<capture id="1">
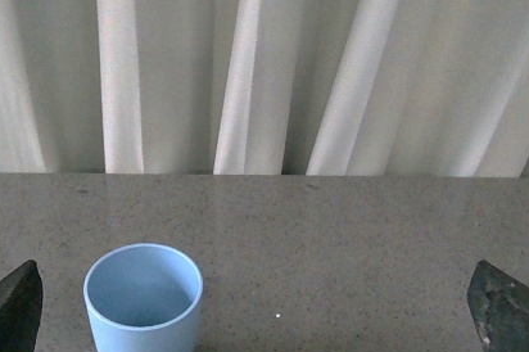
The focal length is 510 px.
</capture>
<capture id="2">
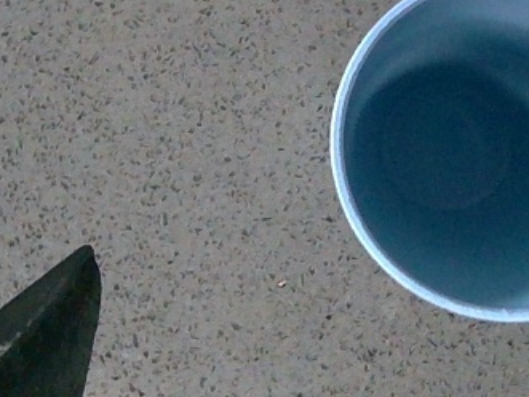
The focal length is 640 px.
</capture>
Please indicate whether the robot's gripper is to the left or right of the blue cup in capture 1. right
